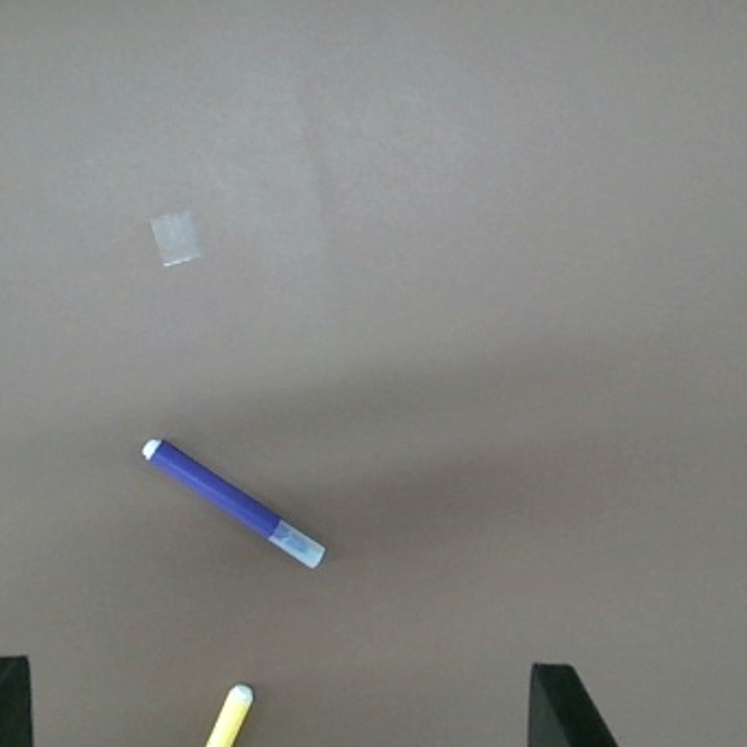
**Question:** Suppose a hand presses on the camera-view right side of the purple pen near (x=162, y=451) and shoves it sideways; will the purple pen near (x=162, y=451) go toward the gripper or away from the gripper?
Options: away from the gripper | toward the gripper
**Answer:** away from the gripper

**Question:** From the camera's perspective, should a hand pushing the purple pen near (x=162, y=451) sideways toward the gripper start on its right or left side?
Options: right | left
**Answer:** left

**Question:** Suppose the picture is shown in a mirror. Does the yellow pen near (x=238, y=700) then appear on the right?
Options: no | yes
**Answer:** yes

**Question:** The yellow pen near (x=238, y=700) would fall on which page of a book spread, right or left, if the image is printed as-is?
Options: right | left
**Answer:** left

